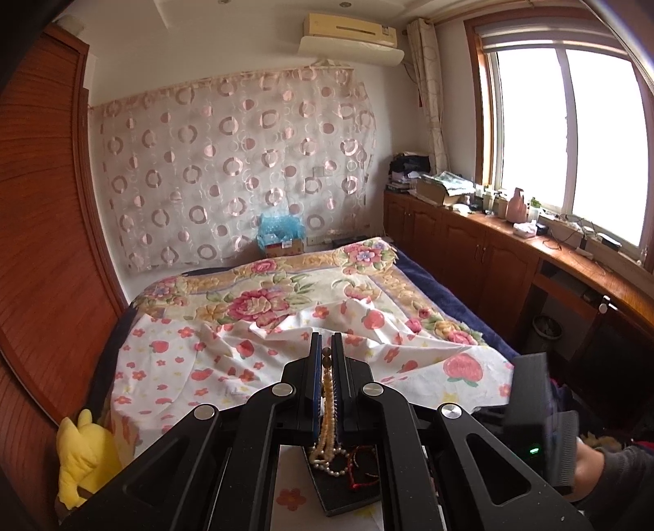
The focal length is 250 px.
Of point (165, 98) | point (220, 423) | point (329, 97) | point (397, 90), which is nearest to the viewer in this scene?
point (220, 423)

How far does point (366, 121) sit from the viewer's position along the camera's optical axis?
5.932 ft

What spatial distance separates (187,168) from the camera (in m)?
1.53

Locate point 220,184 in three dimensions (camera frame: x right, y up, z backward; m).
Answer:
(-0.803, 0.709, -1.685)

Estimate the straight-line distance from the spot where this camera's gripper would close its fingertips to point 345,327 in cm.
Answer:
78.9

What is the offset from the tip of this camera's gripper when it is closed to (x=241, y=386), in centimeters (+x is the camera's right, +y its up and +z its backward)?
(-23.0, -26.0, -48.1)

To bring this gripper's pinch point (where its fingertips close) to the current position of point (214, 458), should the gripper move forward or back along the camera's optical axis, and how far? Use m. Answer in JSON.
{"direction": "back", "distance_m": 0.079}

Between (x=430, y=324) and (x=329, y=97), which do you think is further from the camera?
(x=329, y=97)

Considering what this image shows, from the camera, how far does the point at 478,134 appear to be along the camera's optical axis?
1426 mm

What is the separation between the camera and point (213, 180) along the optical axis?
5.425 feet

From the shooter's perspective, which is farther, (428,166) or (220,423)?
(428,166)

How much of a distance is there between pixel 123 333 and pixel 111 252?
129.0 centimetres

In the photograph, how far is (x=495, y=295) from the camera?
49.82 inches

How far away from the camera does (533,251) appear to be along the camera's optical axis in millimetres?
961

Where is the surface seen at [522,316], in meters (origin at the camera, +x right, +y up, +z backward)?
(1.131, -0.222, -1.116)

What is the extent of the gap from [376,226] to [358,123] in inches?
37.95

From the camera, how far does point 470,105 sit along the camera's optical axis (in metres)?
1.37

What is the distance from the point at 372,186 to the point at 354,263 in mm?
1082

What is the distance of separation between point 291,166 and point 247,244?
28.78 inches

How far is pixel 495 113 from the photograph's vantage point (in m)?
1.29

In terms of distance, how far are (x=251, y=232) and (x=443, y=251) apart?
1486mm

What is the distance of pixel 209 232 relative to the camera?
1817 mm

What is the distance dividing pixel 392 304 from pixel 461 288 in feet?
2.67

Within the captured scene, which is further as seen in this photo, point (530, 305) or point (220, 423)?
point (530, 305)

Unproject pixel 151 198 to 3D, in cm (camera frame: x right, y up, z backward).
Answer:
(-134.2, 60.6, -151.0)

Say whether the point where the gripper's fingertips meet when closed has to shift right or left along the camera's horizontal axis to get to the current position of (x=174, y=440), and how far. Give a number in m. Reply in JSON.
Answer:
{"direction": "left", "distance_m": 0.042}

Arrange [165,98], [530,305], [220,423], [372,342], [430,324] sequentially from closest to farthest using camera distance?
[220,423], [372,342], [430,324], [530,305], [165,98]
